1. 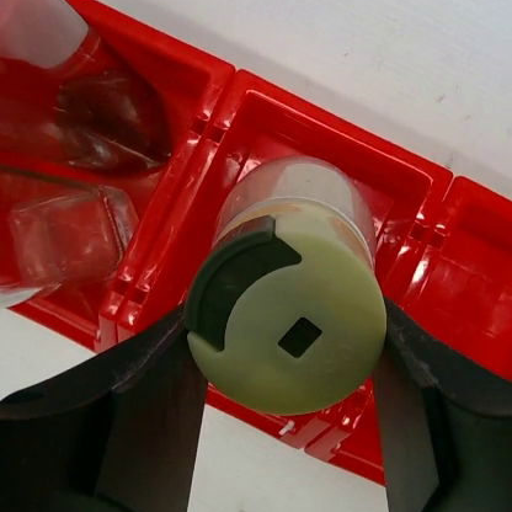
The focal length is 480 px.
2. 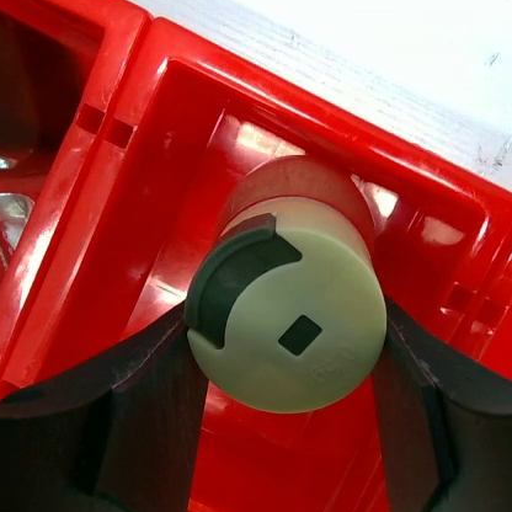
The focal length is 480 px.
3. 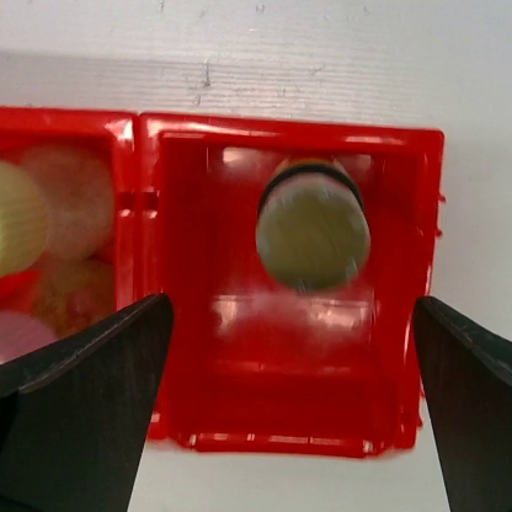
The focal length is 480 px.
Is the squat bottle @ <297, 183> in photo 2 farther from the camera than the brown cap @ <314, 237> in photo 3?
yes
